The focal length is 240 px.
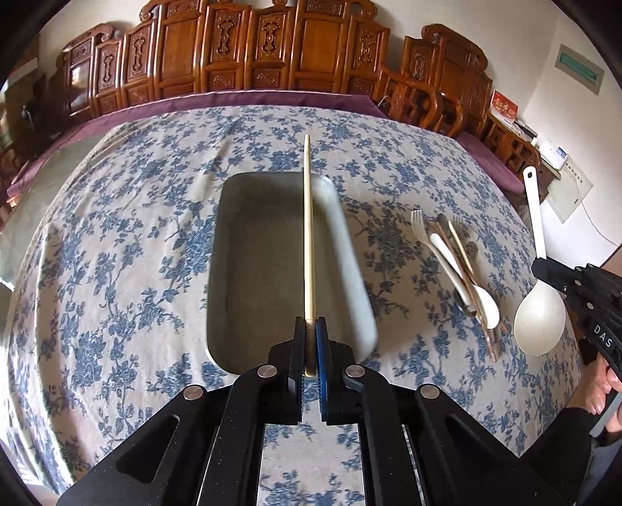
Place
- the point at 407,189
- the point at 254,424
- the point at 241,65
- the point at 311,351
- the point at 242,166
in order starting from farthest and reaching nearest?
the point at 241,65, the point at 407,189, the point at 242,166, the point at 311,351, the point at 254,424

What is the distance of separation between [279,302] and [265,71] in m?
1.18

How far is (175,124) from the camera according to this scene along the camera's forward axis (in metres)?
0.41

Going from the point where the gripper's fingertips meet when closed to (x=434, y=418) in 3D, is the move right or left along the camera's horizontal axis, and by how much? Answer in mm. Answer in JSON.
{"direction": "right", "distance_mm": 37}

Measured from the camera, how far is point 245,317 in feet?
0.70

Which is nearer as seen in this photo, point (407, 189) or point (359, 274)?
point (359, 274)

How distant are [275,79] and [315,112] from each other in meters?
0.68

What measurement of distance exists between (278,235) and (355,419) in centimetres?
22.7

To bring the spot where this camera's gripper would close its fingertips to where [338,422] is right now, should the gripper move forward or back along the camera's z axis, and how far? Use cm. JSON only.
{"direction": "back", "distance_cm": 6.5}

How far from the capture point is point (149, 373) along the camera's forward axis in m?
0.17

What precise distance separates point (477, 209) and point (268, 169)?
40.8 cm

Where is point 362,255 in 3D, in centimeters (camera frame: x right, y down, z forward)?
(6.1, -1.1, 27.5)

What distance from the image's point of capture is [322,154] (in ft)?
1.28

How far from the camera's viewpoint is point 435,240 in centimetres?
30.1

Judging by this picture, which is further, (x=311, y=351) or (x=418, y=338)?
(x=418, y=338)

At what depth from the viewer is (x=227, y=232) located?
0.25m

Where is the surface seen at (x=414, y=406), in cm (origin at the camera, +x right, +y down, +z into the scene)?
(3.4, 4.6, 6.3)

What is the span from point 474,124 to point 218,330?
1766 mm

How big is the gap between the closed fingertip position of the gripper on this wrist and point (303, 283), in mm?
113

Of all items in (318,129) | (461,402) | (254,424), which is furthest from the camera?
(318,129)

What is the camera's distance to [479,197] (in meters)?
0.42

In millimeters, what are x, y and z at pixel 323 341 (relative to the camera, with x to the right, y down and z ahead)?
(5, 32, 97)

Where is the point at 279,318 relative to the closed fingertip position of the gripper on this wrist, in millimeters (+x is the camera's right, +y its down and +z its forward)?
(-29, 15, 88)

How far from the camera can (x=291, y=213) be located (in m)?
0.29

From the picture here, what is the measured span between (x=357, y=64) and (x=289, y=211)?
114.1 cm

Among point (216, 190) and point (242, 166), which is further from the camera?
point (242, 166)

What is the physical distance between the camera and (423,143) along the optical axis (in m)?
0.52
